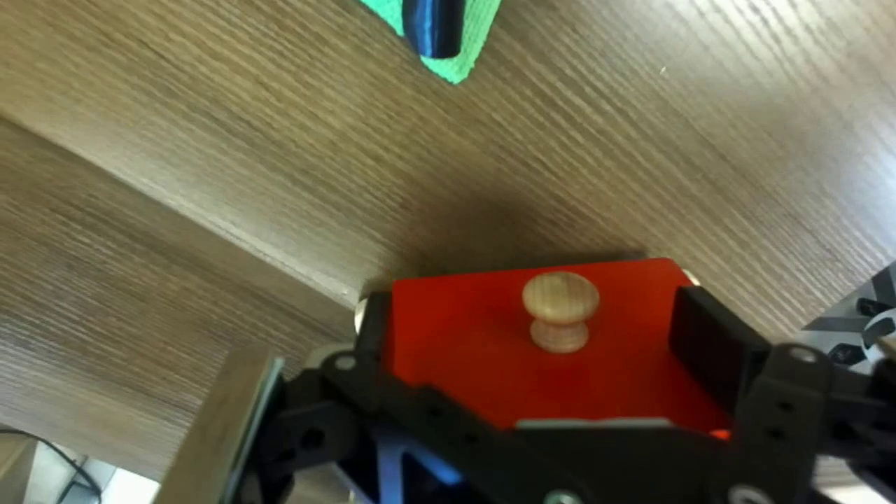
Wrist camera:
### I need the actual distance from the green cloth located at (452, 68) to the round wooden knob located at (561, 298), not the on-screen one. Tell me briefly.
Around 3.5 inches, point to point.

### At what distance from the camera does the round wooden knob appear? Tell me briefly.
Looks like 6.6 inches.

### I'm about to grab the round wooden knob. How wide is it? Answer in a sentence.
That'd be about 0.8 inches.

